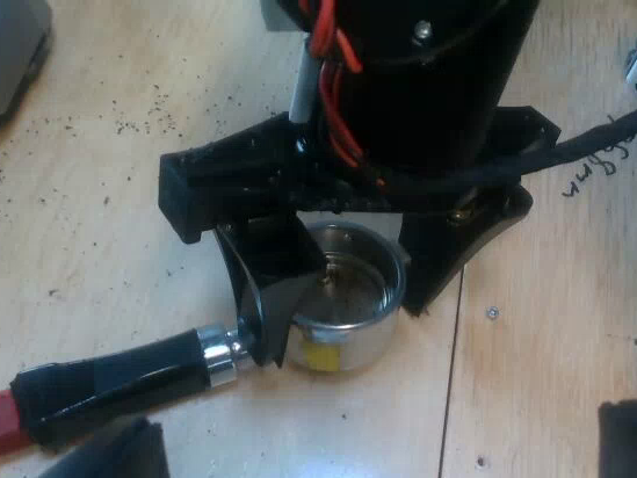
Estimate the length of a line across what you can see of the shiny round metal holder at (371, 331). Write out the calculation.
True span ≈ 6.3 cm
Edges: (336, 371), (362, 226)
Span in pixels = √((362 - 336)² + (371 - 226)²) = 147 px
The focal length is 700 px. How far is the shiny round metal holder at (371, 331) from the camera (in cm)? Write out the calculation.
Depth = focal length · true span / span in pixels = 700 · 6.3 / 147 = 30.0 cm
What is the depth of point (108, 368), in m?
0.278
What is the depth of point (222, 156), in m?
0.216
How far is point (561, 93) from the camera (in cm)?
39.8
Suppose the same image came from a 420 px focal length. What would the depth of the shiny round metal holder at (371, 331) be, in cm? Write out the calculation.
Depth = focal length · true span / span in pixels = 420 · 6.3 / 147 = 18.0 cm
